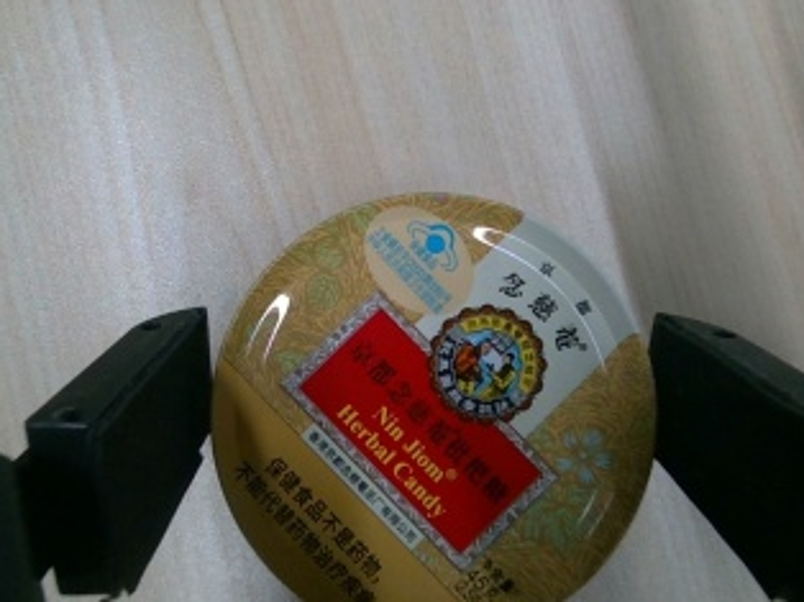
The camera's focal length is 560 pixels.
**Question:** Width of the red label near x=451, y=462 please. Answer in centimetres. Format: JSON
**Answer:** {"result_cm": 1.4}

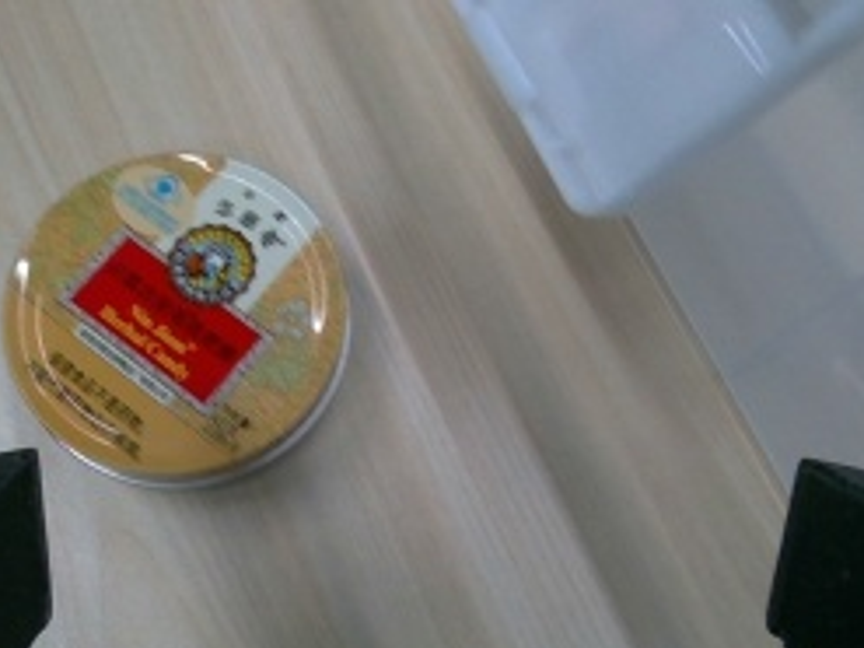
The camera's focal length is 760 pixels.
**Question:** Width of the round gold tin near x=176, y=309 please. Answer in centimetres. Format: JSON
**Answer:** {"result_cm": 6.9}

